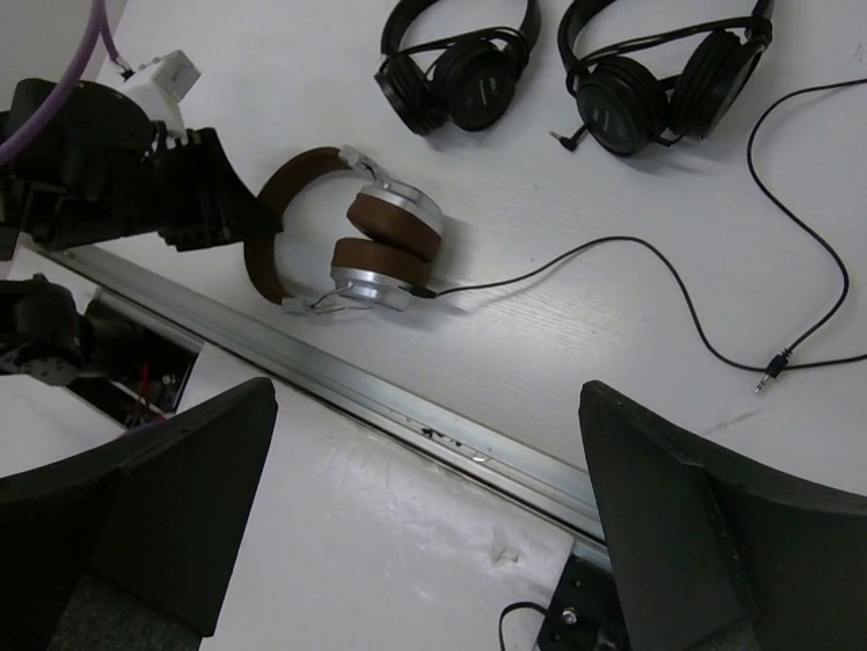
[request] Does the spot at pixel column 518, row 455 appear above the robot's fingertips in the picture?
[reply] No
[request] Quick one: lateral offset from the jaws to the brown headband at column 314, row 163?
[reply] Left by 12.3 centimetres
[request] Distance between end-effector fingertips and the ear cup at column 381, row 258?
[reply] Roughly 27.0 centimetres
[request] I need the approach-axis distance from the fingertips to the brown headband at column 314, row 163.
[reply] Roughly 36.6 centimetres
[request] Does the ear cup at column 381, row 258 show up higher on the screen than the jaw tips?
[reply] Yes
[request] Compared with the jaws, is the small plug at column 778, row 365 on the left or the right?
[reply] Right
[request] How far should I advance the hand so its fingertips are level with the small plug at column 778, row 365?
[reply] Roughly 11.8 centimetres
